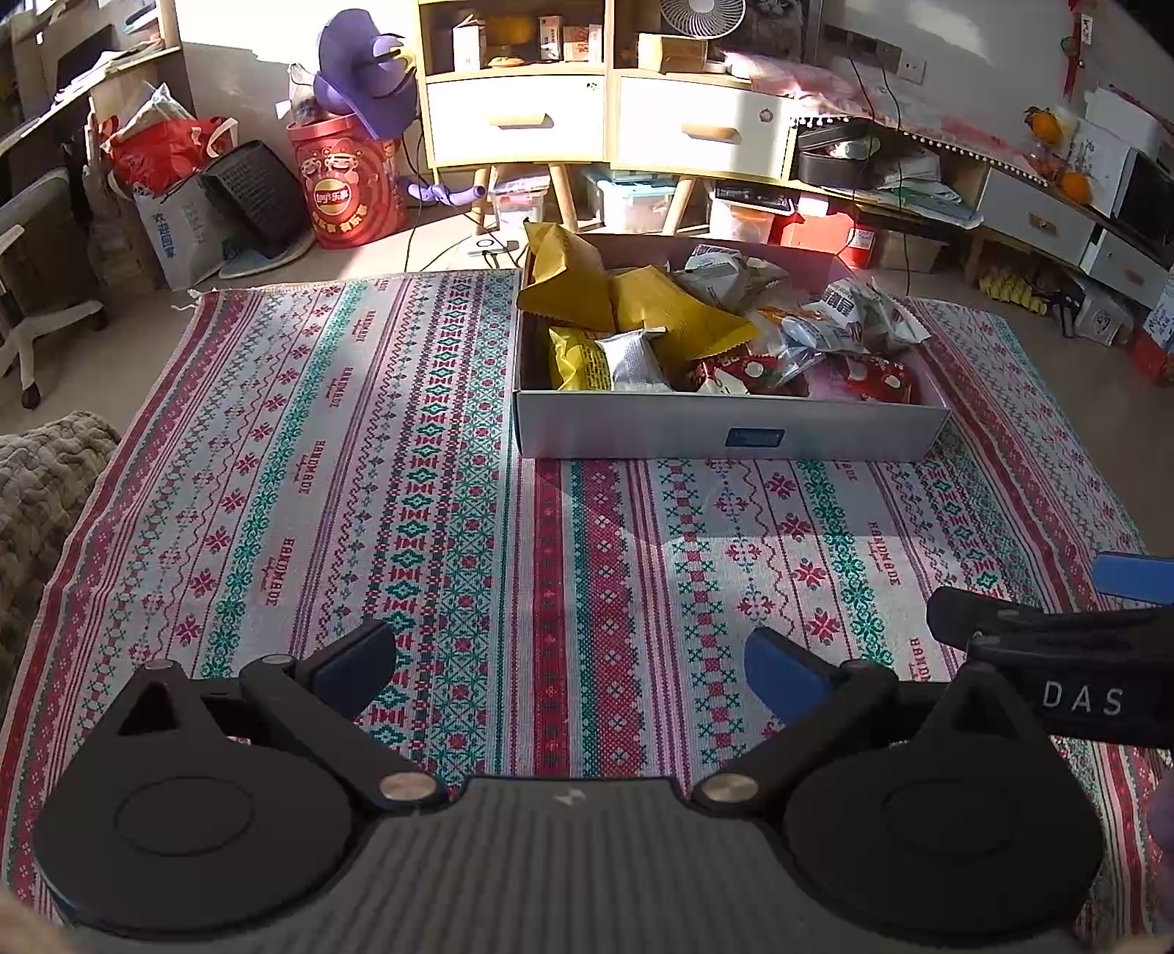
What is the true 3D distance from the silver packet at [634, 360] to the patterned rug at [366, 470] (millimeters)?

157 mm or so.

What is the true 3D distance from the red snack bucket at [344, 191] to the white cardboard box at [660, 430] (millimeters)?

1192 mm or so.

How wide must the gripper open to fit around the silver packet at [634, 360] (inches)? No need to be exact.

It's about 1 in across.

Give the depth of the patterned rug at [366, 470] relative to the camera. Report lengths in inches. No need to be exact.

11 in, roughly.

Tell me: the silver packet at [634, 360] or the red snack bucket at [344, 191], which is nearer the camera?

It looks like the silver packet is nearer.

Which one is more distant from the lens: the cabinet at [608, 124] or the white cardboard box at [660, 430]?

The cabinet is further.

